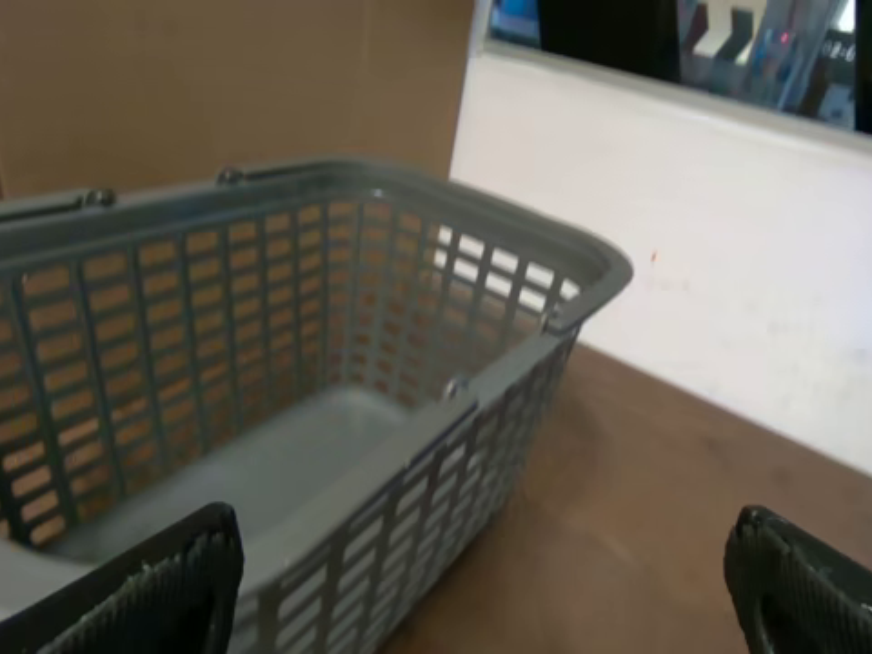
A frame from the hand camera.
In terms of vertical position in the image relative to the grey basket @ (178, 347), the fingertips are further down.
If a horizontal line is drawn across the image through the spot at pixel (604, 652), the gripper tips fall above it.
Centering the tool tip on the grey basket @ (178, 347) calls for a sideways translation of 23.2 cm left.
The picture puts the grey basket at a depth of 45.2 cm.
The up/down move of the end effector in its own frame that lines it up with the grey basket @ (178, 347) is 14.0 cm down.
